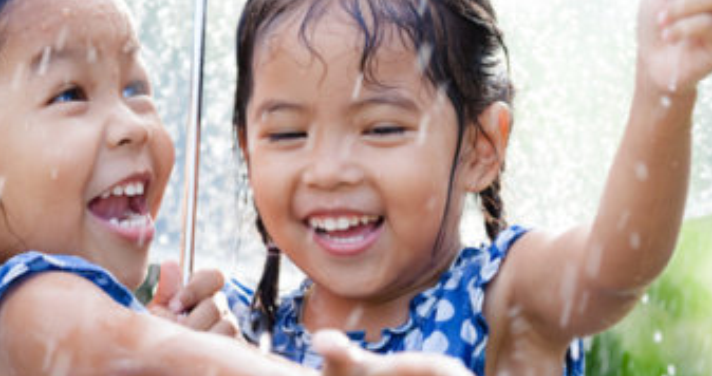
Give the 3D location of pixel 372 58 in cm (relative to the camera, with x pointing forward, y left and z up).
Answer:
(265, -3, 20)

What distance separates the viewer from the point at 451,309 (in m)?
2.73

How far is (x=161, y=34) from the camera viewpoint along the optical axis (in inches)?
131

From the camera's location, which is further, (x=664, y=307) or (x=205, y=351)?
(x=664, y=307)

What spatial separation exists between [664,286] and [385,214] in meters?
3.19

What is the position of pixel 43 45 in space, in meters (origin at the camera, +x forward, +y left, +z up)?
(2.56, 0.46, 0.21)

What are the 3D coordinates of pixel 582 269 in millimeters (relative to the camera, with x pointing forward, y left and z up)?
(2483, -321, -116)

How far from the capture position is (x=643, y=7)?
222 cm

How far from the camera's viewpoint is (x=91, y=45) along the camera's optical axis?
2624mm

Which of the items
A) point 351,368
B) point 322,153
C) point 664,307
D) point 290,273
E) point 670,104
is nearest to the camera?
point 351,368

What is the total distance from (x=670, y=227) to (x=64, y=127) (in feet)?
2.89

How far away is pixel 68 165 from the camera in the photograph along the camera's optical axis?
100 inches

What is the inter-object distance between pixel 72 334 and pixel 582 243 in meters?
0.73

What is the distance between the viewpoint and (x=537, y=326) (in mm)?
2711

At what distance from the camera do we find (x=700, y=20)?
7.00ft

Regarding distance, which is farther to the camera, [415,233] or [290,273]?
[290,273]

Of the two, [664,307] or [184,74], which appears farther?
[664,307]

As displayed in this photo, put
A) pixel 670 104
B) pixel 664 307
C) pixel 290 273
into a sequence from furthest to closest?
pixel 664 307, pixel 290 273, pixel 670 104

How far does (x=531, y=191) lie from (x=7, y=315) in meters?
1.19

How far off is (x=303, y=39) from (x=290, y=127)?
0.45 feet

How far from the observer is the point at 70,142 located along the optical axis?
2543 millimetres

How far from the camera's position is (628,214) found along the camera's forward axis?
7.61 feet

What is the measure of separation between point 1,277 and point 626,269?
839 millimetres
